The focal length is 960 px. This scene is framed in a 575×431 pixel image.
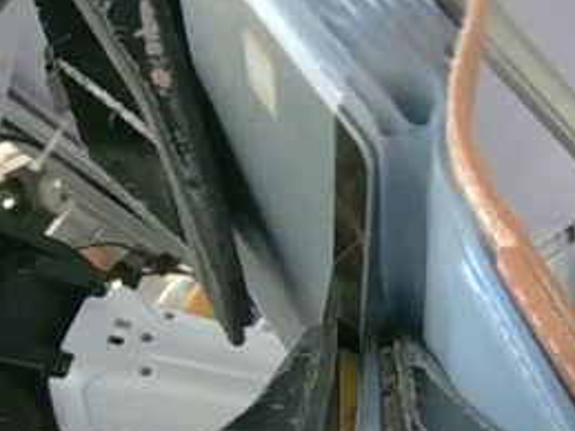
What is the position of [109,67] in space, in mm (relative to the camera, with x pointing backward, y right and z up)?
(-201, -36, 30)

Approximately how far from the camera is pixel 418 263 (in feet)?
0.404

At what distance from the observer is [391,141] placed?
110 millimetres

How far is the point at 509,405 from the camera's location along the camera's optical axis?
0.350 feet

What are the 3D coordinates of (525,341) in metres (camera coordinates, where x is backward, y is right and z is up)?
(-0.101, 0.026, -0.013)

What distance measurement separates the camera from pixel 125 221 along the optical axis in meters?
0.757

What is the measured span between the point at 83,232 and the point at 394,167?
0.658 metres

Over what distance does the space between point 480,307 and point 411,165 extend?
0.019 metres

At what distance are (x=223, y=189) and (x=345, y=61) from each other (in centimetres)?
5.6

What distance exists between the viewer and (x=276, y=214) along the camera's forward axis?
0.145m

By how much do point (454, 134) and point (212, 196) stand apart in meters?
0.060

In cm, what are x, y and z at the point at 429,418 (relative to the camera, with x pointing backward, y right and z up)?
(-10.1, 1.5, -2.2)

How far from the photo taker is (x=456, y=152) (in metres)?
0.108

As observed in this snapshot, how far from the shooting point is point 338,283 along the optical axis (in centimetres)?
13.3

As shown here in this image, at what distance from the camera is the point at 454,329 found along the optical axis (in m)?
0.116

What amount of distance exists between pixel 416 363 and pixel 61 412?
0.358m

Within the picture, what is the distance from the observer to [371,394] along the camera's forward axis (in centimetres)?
14.1

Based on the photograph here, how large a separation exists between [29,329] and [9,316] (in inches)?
0.44
